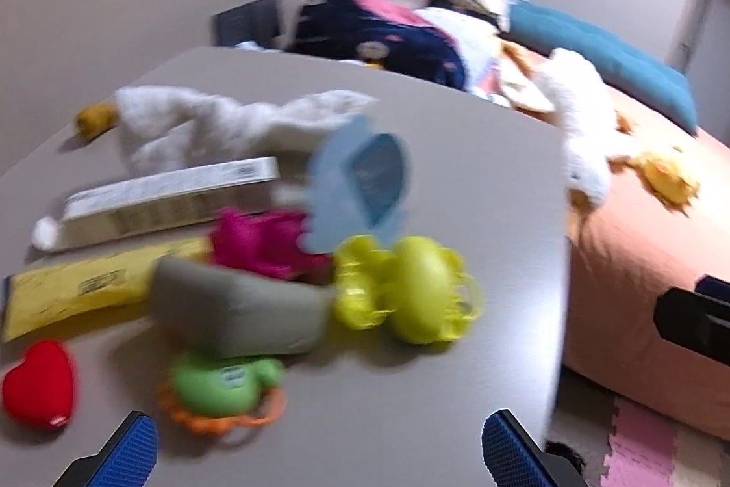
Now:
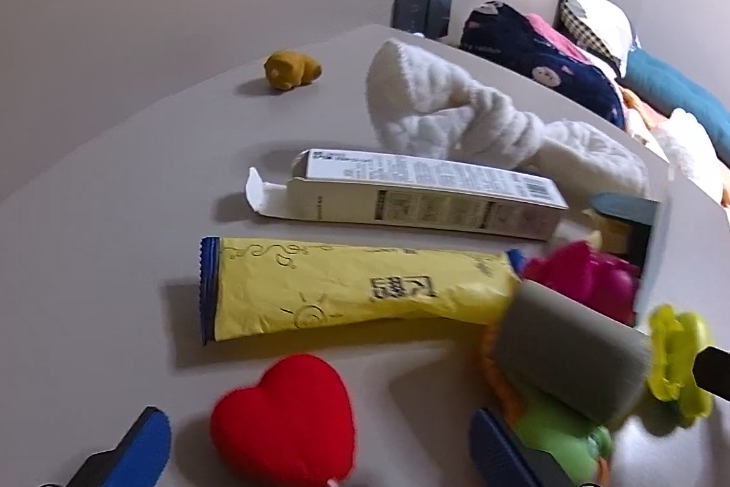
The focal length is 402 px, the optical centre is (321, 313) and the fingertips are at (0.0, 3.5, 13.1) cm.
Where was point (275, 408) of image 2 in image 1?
[25, 379]
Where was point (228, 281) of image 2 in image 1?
[11, 304]
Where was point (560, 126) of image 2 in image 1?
[301, 103]
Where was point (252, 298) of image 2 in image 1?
[19, 312]
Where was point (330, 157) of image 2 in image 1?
[84, 197]
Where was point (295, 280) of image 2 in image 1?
[41, 294]
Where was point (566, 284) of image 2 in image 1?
[221, 249]
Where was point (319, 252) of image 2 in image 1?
[58, 272]
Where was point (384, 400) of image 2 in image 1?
[108, 364]
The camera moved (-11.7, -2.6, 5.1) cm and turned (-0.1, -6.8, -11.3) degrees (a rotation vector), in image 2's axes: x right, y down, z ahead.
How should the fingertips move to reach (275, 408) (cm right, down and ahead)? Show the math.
In image 1: (25, 379)
Lens distortion: too large to triangulate
Depth by eye ≈ 12.3 cm
Right of the camera = (x - centre x) × depth / focal length = (275 - 321) × 12.3 / 402 = -1.4 cm
Down from the camera = (y - centre y) × depth / focal length = (408 - 313) × 12.3 / 402 = 2.9 cm
Offset = (right, down, depth) - fingertips = (-1.4, 2.9, 12.3) - (0.0, 3.5, 13.1) = (-1.4, -0.6, -0.8) cm
Between the fingers? yes
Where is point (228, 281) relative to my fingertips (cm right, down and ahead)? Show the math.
In image 1: (11, 304)
Lens distortion: too large to triangulate
Depth by eye ≈ 15.0 cm
Right of the camera = (x - centre x) × depth / focal length = (228 - 321) × 15.0 / 402 = -3.5 cm
Down from the camera = (y - centre y) × depth / focal length = (281 - 313) × 15.0 / 402 = -1.2 cm
Offset = (right, down, depth) - fingertips = (-3.5, -1.2, 15.0) - (0.0, 3.5, 13.1) = (-3.5, -4.7, 1.9) cm
Between the fingers? no
